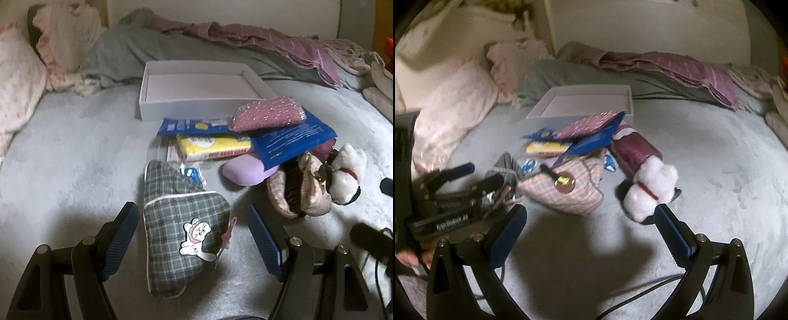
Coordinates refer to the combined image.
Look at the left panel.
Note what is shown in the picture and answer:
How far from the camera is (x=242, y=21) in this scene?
3.148ft

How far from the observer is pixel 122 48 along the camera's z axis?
0.373 meters

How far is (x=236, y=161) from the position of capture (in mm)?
208

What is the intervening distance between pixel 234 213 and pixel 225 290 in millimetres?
82

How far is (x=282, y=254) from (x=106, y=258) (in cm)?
7.8

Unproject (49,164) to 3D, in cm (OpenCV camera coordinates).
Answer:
(-24.2, 0.9, 22.2)

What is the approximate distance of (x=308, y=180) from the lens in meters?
0.127

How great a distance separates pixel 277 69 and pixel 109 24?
3.819ft

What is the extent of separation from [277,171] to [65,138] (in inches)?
13.86

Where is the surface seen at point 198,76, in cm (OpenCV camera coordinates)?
(0.5, -21.2, 42.2)

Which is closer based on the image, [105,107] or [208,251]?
[208,251]

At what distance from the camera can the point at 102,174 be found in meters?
0.216

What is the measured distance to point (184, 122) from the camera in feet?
0.859

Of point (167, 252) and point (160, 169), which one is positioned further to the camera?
point (160, 169)

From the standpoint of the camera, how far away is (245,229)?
170 millimetres

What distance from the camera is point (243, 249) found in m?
0.156

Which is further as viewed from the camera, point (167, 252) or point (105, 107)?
point (105, 107)
